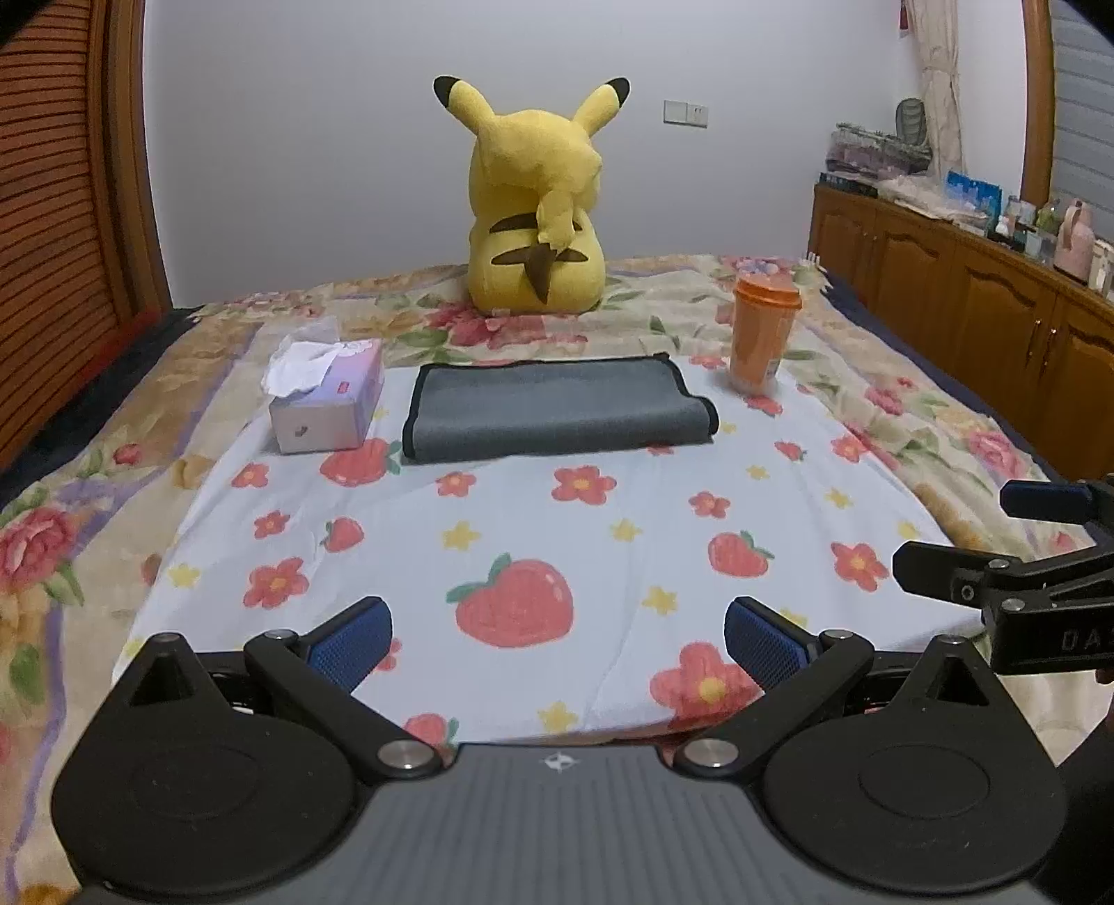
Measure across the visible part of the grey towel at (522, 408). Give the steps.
True size ≈ 29.9 cm
Opposite edges: (409, 414), (709, 400)
Size in pixels = √((709 - 409)² + (414 - 400)²) = 300 px
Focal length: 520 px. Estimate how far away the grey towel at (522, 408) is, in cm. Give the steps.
Depth = focal length · true size / size in pixels = 520 · 29.9 / 300 = 51.8 cm
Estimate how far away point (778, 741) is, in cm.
6.2
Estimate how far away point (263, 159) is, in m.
1.292
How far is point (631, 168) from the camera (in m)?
1.570
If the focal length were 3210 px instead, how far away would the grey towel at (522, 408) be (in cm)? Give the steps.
Depth = focal length · true size / size in pixels = 3210 · 29.9 / 300 = 319.9 cm
